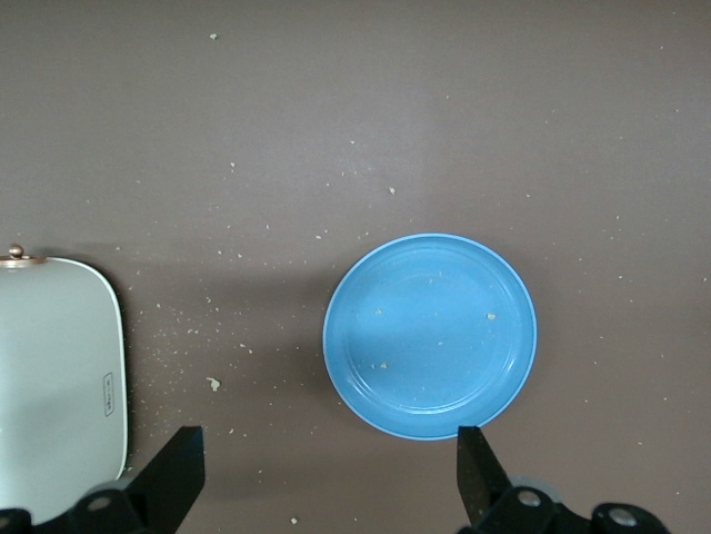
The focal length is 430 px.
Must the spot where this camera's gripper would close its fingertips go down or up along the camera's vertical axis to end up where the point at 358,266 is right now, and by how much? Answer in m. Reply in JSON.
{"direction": "up", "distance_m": 0.067}

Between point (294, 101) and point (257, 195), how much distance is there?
0.300 feet

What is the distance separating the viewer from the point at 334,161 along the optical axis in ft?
1.31

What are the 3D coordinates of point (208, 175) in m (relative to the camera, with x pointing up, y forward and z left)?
(0.089, 0.396, 0.139)

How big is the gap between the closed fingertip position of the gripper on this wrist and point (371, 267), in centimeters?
24.3

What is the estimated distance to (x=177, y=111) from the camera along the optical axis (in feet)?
1.27

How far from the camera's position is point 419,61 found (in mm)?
389

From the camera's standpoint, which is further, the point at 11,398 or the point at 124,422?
the point at 124,422

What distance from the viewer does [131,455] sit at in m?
0.43

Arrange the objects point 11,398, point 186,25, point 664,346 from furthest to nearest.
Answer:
point 664,346, point 186,25, point 11,398

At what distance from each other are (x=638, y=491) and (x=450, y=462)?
20.7cm

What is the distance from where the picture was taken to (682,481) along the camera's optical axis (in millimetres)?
455

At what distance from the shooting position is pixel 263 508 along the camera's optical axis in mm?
442

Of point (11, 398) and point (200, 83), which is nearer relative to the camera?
point (11, 398)

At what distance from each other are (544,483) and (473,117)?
37.9 centimetres

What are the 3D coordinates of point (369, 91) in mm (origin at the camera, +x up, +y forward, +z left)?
(164, 391, -9)

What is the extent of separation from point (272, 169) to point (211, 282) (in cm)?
12.1

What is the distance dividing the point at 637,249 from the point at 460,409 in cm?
23.4

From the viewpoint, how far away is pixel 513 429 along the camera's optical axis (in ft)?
1.45

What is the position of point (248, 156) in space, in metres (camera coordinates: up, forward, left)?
(0.106, 0.395, 0.102)

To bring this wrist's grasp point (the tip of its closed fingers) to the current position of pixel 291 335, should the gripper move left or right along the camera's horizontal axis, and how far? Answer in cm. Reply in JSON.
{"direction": "left", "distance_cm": 5.5}

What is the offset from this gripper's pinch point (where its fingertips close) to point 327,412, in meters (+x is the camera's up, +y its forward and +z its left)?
(-0.078, 0.266, 0.022)

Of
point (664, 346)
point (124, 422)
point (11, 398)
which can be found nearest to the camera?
point (11, 398)

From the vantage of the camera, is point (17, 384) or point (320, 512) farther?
point (320, 512)

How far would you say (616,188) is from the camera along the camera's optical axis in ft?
1.35

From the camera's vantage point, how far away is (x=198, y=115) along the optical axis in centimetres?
38.8

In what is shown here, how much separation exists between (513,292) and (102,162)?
15.66 inches
